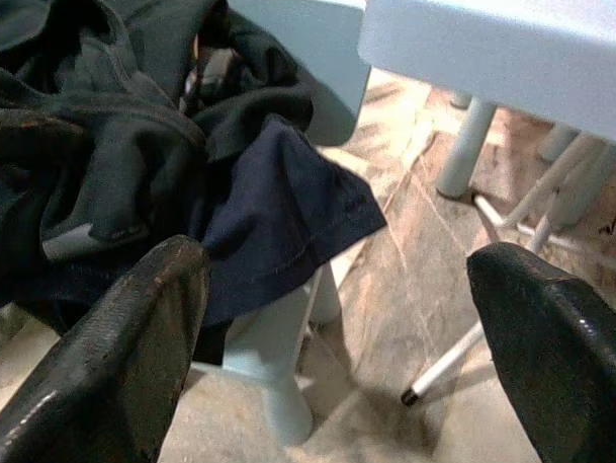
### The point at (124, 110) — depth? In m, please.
0.237 meters

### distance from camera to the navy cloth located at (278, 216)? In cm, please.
24.9 centimeters

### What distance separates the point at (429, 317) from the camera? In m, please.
0.879 meters

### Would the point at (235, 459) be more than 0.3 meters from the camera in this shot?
Yes

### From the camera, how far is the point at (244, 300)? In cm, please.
25.4 centimeters

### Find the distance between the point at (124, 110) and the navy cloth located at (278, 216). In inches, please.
4.3 inches

